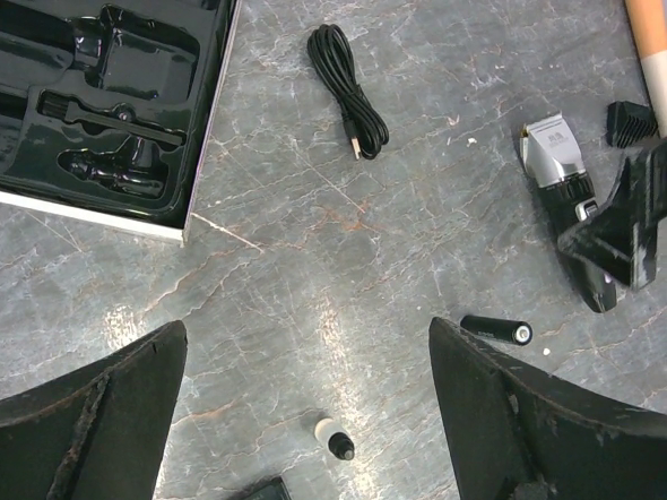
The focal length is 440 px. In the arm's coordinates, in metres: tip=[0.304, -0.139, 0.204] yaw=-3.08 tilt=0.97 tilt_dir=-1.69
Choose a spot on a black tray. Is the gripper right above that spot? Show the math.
Black tray: pixel (79, 125)
Spot straight below the gripper: (247, 313)
Gap right in the image ≈ -0.106 m
Gap up in the image ≈ 0.114 m
Image right, in the arm's axes = (cos(yaw), sin(yaw)) = (cos(-3.08), sin(-3.08)) = (-0.998, -0.062)
Image up, in the arm's axes = (-sin(yaw), cos(yaw)) = (0.062, -0.998)
Move = gap right × image right + gap up × image up = -0.106 × (-0.998, -0.062) + 0.114 × (0.062, -0.998) = (0.113, -0.107) m
Target = tip + move = (0.304, -0.139) + (0.113, -0.107) = (0.417, -0.246) m
Length of the move = √(0.113² + (-0.107)²) = 0.156 m
Lined up (within 0.02 m)? 0.156 ≥ 0.02, so no
